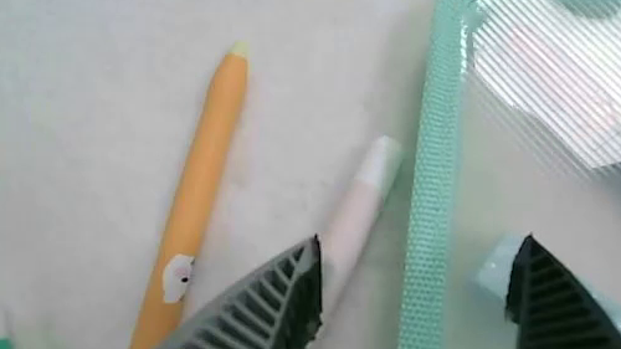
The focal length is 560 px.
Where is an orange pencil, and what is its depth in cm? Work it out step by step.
Pixel: (159, 316)
Edge pixels: (173, 205), (209, 217)
Apparent span = √((209 − 173)² + (217 − 205)²) = 38 px
Real span ≈ 1.1 cm
Distance = focal length × real span ÷ apparent span = 560 × 1.1 ÷ 38 = 16.2 cm
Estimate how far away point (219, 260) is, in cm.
17.4
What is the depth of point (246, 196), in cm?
17.9
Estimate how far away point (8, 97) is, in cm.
20.3
